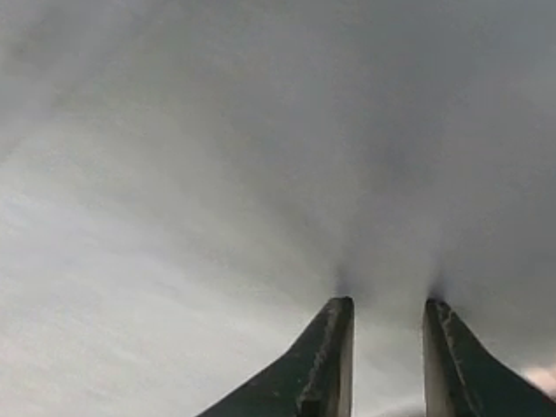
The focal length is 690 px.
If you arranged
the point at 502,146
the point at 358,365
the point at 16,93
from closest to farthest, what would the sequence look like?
the point at 502,146, the point at 16,93, the point at 358,365

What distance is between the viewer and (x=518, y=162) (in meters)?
0.121

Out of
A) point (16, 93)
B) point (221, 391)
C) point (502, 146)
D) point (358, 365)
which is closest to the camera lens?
point (502, 146)

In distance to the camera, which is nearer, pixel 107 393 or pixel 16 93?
pixel 16 93

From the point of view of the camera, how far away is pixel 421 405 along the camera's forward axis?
0.172 metres

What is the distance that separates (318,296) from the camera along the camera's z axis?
158 millimetres

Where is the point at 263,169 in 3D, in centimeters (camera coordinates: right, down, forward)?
(-0.2, -0.8, 13.9)

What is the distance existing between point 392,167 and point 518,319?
4.8cm

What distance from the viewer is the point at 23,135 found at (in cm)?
15.1

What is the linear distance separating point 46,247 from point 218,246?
44mm

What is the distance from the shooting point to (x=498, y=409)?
0.275 ft

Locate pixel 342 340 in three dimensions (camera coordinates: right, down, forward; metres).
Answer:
(0.013, 0.026, 0.132)

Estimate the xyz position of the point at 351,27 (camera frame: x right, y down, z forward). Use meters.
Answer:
(0.012, -0.030, 0.114)

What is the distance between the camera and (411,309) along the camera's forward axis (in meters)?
0.152

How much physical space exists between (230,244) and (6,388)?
0.347ft

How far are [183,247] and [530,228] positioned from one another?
76 millimetres

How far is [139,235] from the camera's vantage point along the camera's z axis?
0.161m

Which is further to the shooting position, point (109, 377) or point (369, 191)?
point (109, 377)

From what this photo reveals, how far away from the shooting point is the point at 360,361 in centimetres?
16.8

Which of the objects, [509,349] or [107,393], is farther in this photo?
[107,393]

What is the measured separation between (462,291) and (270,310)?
4.6 centimetres

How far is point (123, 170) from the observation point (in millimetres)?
149

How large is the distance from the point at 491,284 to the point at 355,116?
0.048m
